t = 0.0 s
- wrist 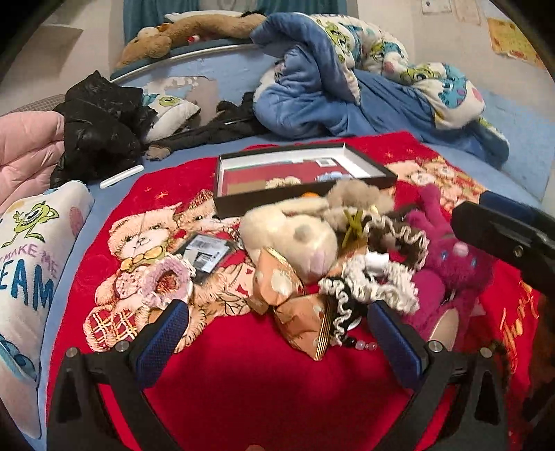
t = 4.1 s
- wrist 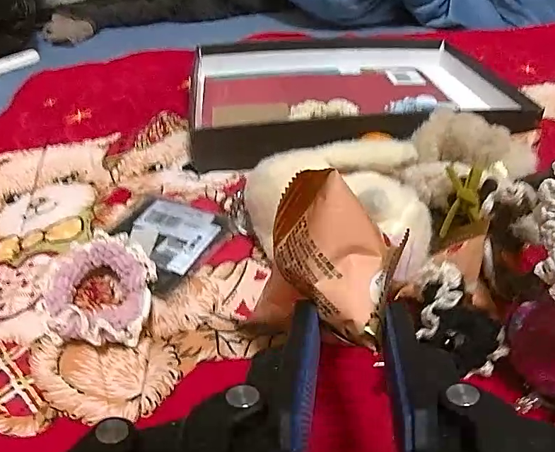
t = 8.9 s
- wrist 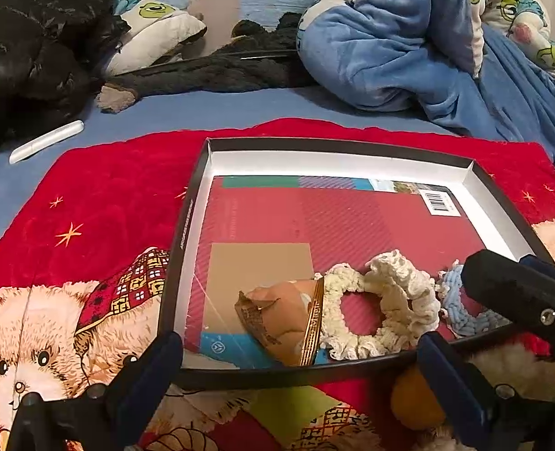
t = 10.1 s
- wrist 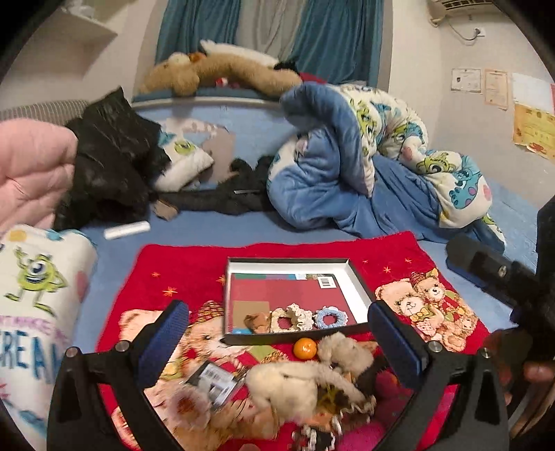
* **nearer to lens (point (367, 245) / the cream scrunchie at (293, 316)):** cream scrunchie at (293, 316)
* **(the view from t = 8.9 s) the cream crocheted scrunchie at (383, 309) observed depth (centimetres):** 15
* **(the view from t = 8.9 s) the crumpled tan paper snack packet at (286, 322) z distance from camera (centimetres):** 12
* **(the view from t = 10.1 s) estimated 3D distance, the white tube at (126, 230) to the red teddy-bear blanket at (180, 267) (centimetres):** 29
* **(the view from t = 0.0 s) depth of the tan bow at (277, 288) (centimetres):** 17
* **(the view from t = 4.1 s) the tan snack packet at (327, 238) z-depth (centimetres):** 12
